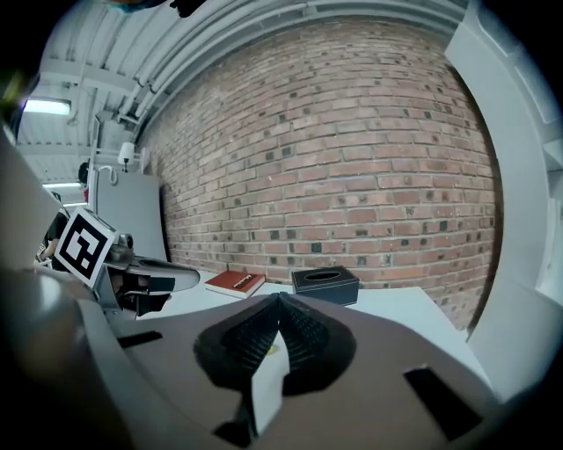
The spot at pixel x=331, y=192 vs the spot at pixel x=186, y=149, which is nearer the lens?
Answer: The spot at pixel x=331, y=192.
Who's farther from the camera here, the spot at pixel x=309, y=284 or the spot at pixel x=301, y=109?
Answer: The spot at pixel x=301, y=109.
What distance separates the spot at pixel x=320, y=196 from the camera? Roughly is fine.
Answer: 488 mm.
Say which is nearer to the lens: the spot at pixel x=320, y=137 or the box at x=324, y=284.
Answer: The box at x=324, y=284.
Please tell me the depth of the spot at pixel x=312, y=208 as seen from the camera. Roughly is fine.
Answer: 503 mm.
